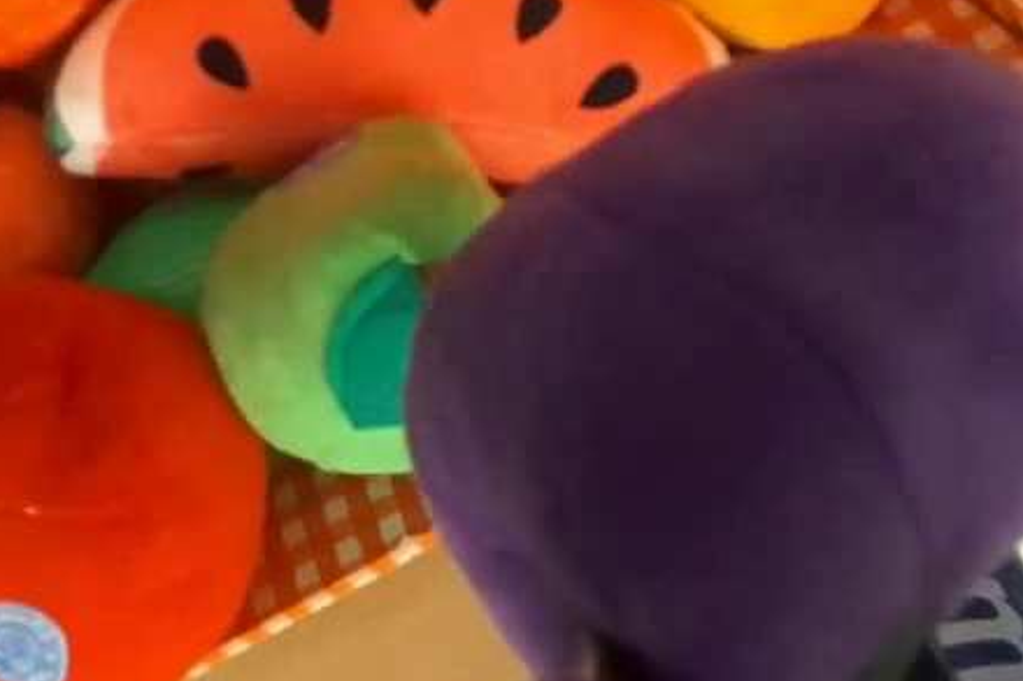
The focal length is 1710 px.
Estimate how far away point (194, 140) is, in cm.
32.7
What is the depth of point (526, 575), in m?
0.142
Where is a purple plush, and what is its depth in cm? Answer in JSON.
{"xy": [773, 377], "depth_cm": 13.0}
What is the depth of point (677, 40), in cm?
32.6
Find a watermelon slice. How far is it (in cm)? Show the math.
Pixel: (328, 24)
Edge pixels: (78, 43), (722, 52)
Span in the image = √((722 − 78)² + (52 − 43)²) = 644 px
Actual span ≈ 12.2 cm
Depth = focal length × actual span / span in the image = 1710 × 12.2 / 644 = 32.4 cm
